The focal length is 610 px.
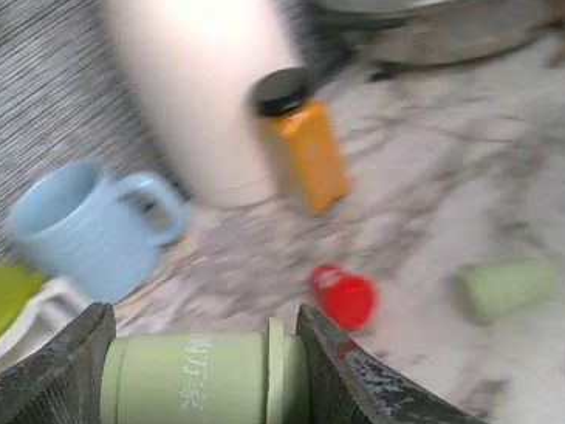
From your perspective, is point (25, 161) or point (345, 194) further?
point (25, 161)

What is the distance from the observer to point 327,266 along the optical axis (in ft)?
1.312

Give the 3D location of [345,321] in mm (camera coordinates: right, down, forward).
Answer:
(38, 67, 375)

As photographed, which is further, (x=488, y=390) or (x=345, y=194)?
(x=345, y=194)

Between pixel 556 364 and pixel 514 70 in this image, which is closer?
pixel 556 364

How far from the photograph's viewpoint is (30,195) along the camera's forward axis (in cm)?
47.9

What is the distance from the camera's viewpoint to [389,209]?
45.9 cm

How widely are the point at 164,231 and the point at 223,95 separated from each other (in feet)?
0.375

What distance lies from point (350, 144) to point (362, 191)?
67 mm

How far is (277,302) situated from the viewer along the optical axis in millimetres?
424

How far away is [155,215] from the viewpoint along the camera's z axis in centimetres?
54.4

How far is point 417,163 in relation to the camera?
1.605ft

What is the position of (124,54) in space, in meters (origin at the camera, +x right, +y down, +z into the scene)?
(-0.118, -0.117, 0.447)

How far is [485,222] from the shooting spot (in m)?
0.422

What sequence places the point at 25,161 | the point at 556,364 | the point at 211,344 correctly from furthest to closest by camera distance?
1. the point at 25,161
2. the point at 556,364
3. the point at 211,344

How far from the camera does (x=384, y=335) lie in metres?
0.376

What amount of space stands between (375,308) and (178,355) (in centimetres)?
28.2

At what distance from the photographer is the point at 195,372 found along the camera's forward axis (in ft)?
0.401

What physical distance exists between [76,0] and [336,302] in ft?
1.134

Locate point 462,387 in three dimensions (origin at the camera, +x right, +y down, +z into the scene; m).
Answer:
(0.097, 0.095, 0.335)

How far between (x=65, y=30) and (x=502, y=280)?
15.75 inches

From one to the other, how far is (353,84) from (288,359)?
0.516 meters

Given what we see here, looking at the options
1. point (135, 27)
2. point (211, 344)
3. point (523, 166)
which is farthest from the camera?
point (523, 166)
